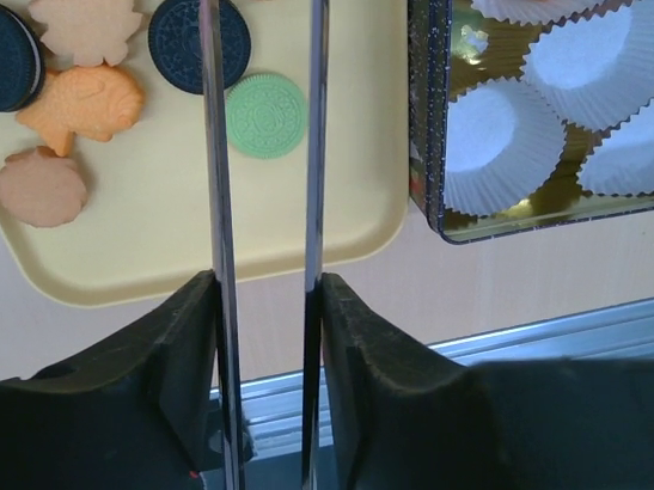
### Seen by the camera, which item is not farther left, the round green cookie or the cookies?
the round green cookie

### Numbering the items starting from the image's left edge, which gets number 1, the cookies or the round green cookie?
the cookies

